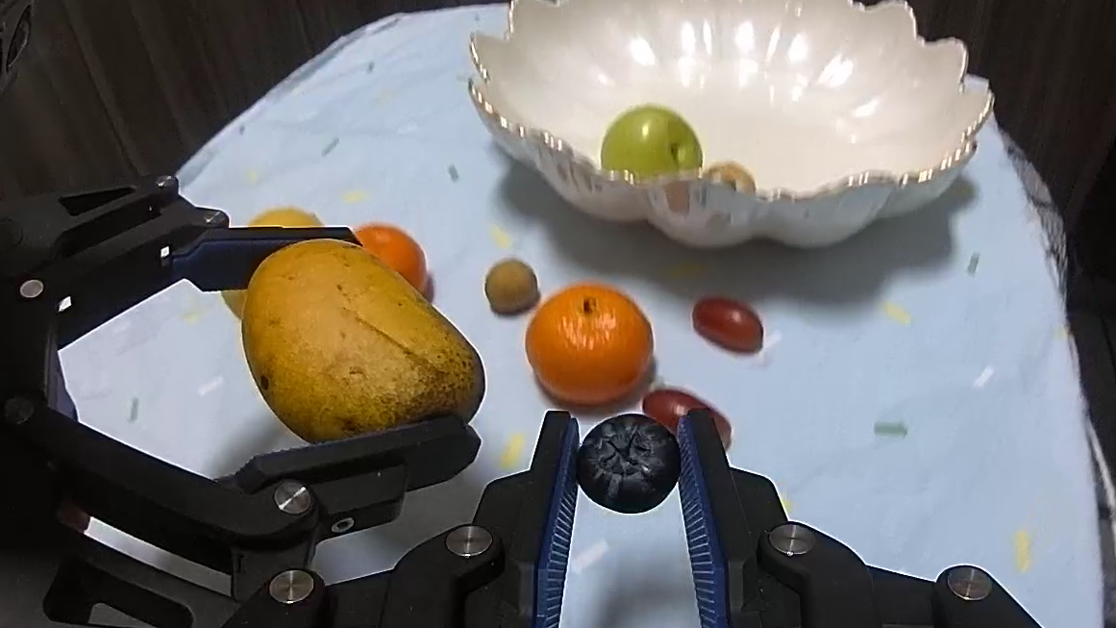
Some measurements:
depth of the small brown longan (mm): 249
depth of the round table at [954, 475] (mm): 187
depth of the bowl (mm): 351
depth of the mandarin (mm): 206
depth of the dark blueberry (mm): 112
